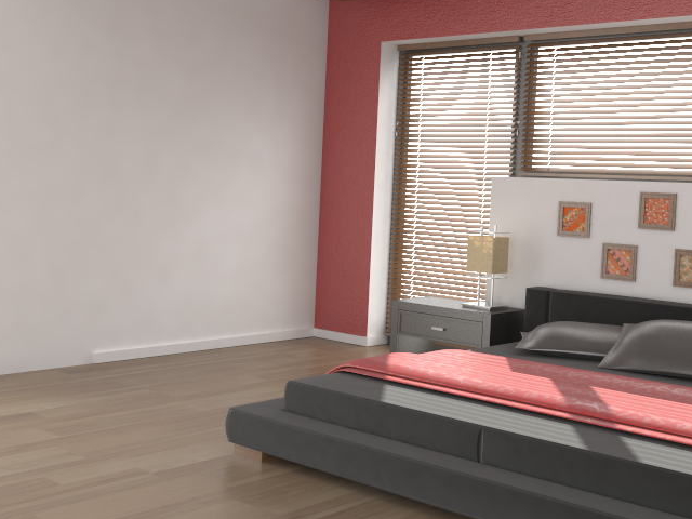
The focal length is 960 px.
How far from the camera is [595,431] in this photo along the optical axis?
10.7 ft

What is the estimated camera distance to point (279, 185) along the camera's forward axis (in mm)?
6612

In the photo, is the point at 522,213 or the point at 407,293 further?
the point at 407,293

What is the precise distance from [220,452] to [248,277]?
267 cm

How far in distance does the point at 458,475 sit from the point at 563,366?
1.52 meters

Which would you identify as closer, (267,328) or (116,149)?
(116,149)

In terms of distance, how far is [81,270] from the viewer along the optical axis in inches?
215

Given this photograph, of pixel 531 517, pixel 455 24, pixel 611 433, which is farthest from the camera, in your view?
pixel 455 24

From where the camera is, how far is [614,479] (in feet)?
9.68

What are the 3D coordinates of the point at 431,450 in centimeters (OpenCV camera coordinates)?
(30, 67, 338)

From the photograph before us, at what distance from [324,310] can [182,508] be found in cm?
379

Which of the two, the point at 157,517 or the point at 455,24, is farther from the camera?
the point at 455,24

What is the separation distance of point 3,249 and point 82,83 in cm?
103

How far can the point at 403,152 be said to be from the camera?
22.0 ft

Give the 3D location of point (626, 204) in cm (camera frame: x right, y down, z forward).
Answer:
(155, -30, 532)

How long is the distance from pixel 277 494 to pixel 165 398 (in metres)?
1.54

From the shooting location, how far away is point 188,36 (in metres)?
5.90

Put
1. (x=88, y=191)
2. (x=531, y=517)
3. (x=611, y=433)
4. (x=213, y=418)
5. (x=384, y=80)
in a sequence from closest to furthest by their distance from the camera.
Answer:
1. (x=531, y=517)
2. (x=611, y=433)
3. (x=213, y=418)
4. (x=88, y=191)
5. (x=384, y=80)

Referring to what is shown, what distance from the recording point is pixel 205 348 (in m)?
6.20

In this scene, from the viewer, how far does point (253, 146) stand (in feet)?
21.0

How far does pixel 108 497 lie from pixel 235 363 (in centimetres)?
253

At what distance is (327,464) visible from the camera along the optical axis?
3511mm

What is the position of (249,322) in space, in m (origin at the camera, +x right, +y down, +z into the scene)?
(-0.66, 0.43, 6.51)
